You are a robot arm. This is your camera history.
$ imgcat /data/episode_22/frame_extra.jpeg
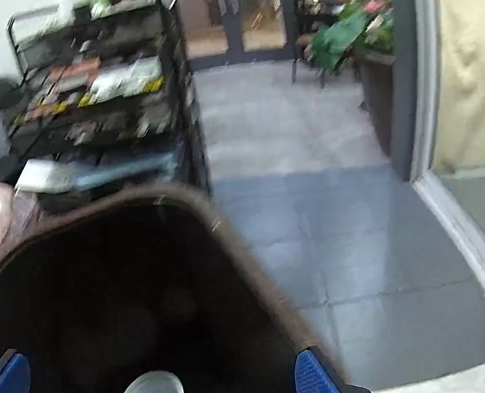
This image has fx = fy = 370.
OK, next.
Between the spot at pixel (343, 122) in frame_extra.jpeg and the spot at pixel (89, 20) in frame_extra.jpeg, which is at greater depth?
the spot at pixel (343, 122) in frame_extra.jpeg

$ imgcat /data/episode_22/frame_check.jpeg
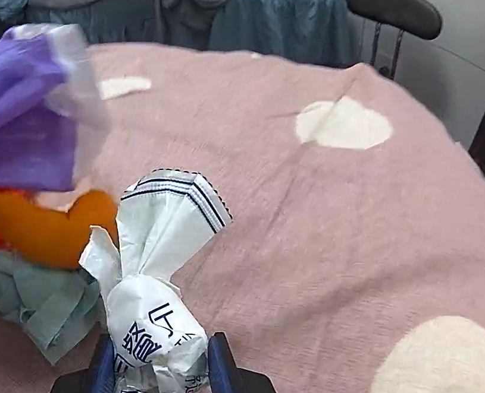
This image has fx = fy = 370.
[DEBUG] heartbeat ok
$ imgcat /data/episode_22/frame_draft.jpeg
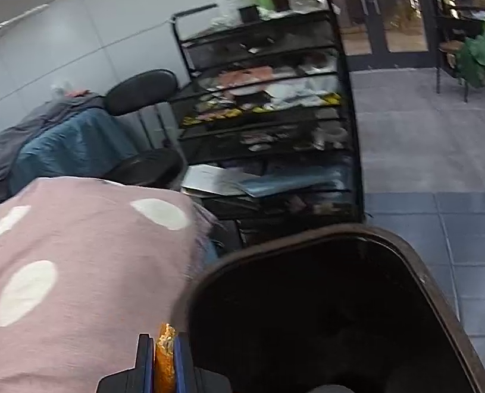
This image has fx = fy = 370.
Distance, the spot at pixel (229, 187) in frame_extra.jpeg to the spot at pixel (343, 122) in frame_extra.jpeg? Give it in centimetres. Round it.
~107cm

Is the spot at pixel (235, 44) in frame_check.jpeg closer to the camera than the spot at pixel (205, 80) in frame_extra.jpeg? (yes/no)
yes

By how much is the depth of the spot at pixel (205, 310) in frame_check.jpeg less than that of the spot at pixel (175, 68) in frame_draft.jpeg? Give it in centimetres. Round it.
116cm

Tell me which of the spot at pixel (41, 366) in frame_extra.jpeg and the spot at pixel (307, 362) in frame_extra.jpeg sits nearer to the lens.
the spot at pixel (307, 362) in frame_extra.jpeg

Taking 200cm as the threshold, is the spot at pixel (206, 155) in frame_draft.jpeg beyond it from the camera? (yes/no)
no

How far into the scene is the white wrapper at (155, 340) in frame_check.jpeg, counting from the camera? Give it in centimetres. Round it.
~10cm

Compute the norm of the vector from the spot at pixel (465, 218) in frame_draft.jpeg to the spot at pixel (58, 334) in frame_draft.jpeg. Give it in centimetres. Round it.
~156cm

